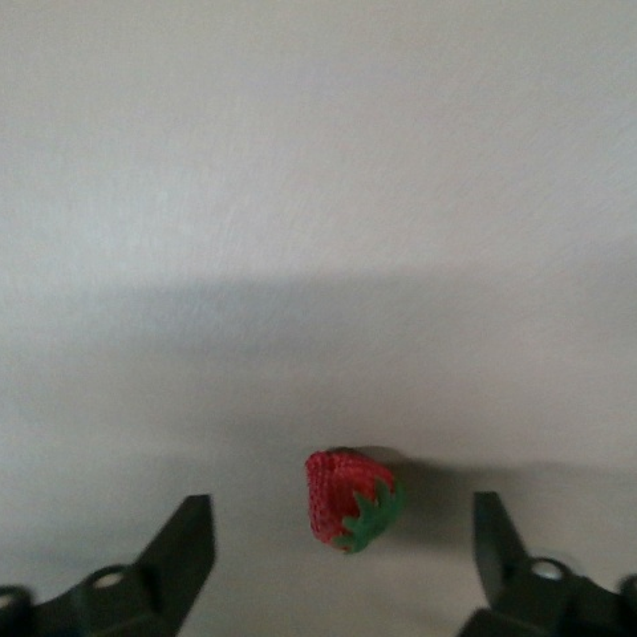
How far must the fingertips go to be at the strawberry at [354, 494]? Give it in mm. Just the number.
8
